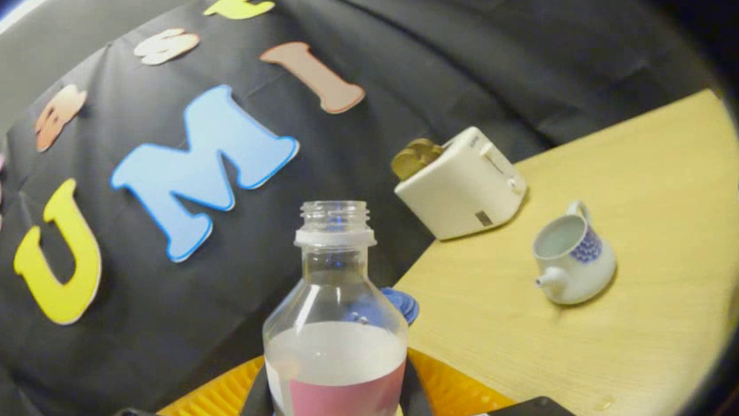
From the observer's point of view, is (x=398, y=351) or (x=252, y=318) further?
(x=252, y=318)

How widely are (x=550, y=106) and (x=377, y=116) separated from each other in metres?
0.401

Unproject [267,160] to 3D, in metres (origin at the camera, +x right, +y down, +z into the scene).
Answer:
(-0.193, -0.105, 0.511)

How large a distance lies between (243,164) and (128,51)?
637 millimetres

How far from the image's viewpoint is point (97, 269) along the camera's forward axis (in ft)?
1.148

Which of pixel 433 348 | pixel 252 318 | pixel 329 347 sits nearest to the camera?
pixel 329 347

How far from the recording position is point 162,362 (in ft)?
1.170

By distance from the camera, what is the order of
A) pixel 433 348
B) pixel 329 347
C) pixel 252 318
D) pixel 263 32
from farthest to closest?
pixel 263 32
pixel 252 318
pixel 433 348
pixel 329 347

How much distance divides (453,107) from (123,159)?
2.434 ft

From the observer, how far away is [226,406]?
0.071m

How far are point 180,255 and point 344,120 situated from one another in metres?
0.467

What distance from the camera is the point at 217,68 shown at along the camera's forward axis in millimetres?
544

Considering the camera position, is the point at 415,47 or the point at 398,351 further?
the point at 415,47

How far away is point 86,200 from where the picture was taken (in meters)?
0.370

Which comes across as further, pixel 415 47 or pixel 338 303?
pixel 415 47

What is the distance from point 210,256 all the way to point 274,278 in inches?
5.05

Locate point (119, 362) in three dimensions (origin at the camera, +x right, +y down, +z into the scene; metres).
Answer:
(-0.490, 0.347, 0.313)

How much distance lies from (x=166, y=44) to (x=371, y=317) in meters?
0.874

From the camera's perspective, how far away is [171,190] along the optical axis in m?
0.445

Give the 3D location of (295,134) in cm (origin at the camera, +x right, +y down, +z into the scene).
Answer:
(-14.9, -17.6, 55.6)

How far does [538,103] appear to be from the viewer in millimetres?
481

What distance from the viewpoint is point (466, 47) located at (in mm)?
453

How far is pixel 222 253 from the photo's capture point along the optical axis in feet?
1.503
